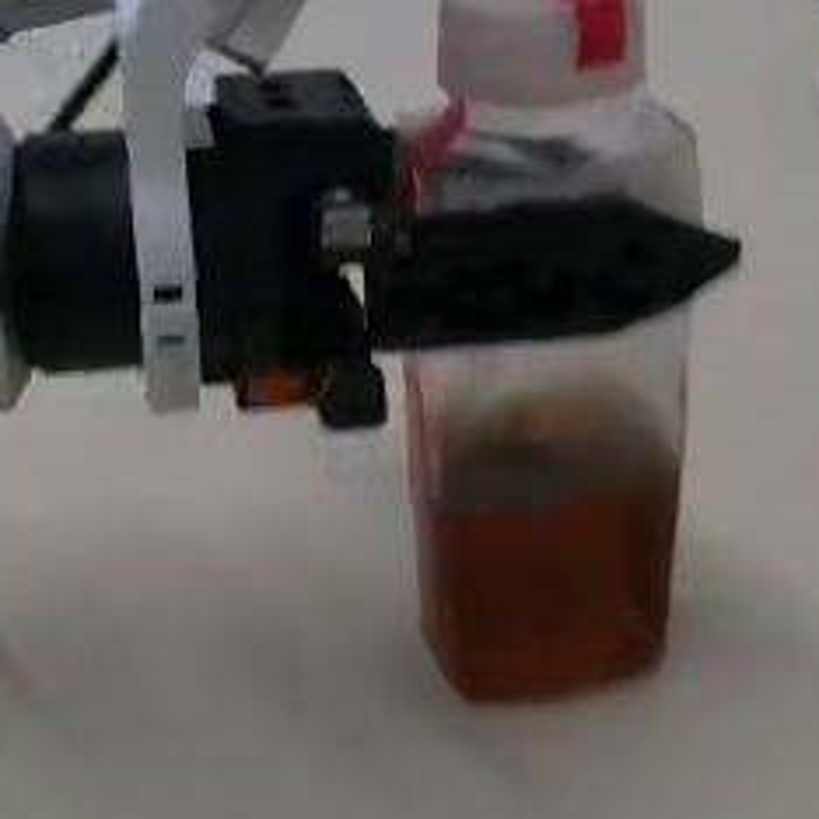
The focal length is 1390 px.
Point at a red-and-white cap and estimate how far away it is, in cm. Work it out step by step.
Position in the image: (537, 36)
Opposite edges: (442, 33), (642, 33)
Apparent span = 642 - 442 = 200 px
True span ≈ 3.7 cm
Distance from the camera = focal length · true span / apparent span = 1390 · 3.7 / 200 = 25.7 cm
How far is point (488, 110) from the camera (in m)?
0.26
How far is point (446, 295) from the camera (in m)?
0.26
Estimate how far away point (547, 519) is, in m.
0.29
